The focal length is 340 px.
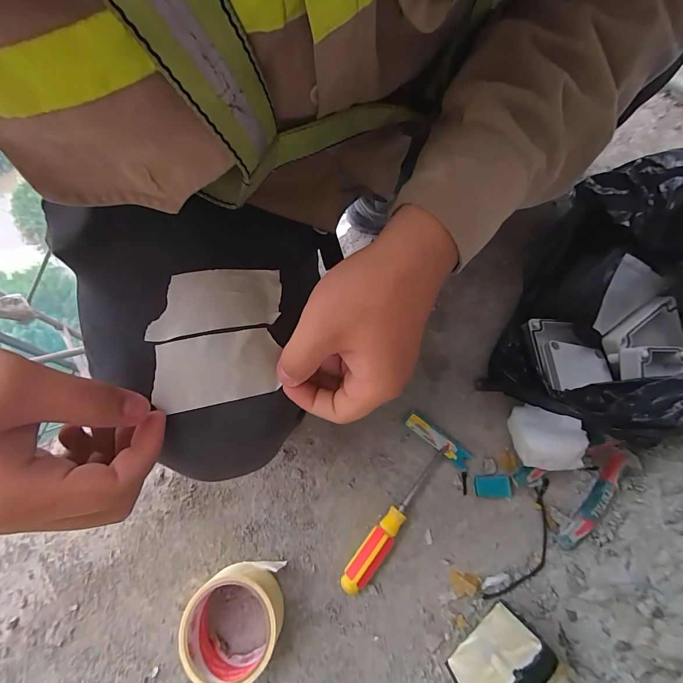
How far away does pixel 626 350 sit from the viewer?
390 millimetres

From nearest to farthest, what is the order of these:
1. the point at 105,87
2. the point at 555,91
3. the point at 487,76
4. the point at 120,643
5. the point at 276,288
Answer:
the point at 105,87 < the point at 555,91 < the point at 487,76 < the point at 276,288 < the point at 120,643

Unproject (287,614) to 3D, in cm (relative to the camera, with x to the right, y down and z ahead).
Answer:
(-5.8, 29.4, 36.8)

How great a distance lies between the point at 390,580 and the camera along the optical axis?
1.254ft

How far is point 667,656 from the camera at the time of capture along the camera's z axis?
0.25 metres

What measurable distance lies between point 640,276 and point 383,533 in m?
0.41

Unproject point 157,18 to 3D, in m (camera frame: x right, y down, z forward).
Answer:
(-0.073, -0.128, 0.136)

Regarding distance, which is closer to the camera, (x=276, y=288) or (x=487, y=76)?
(x=487, y=76)

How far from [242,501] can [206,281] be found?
0.942 ft

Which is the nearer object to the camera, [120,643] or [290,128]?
[290,128]

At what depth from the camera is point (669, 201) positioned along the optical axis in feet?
1.16

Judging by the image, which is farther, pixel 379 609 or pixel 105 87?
pixel 379 609

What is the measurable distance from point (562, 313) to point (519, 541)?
0.29 meters

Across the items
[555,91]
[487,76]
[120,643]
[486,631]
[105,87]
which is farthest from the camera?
[120,643]

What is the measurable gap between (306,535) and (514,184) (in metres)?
0.40

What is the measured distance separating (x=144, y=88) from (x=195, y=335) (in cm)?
13.5

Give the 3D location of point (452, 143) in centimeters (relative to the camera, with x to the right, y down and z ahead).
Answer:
(6.3, -11.2, 19.3)

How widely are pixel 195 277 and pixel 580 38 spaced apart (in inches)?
10.35

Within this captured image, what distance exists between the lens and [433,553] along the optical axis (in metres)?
0.39

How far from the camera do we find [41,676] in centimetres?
35.5

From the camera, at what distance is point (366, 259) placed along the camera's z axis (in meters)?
0.19

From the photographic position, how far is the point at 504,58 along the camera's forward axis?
0.641ft

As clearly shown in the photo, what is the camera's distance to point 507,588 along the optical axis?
0.37 meters
